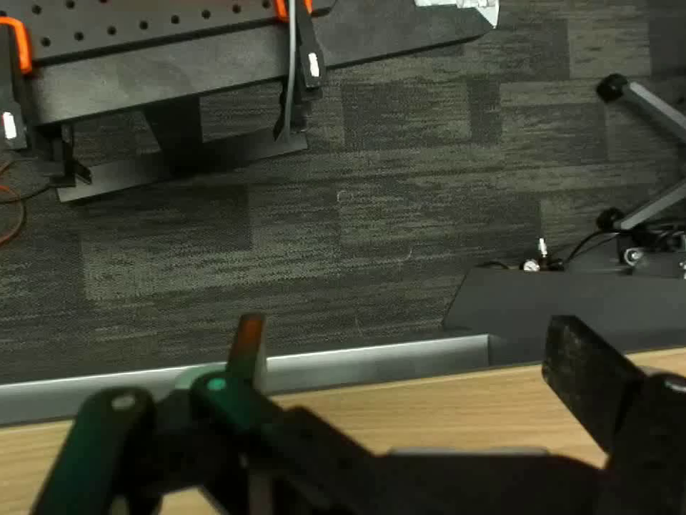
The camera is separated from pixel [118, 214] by 3 feet.
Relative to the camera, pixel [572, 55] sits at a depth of 4 feet.
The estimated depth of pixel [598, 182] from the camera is 4 feet.
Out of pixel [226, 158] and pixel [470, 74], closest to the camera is pixel [226, 158].
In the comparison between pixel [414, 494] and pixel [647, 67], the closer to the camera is pixel [414, 494].
